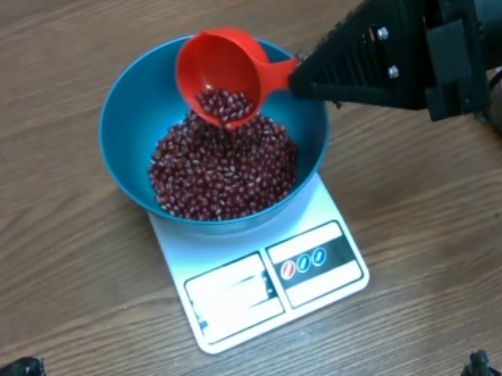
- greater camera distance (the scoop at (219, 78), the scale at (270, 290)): the scale
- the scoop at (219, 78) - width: 7 centimetres
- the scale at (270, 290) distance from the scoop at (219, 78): 17 centimetres
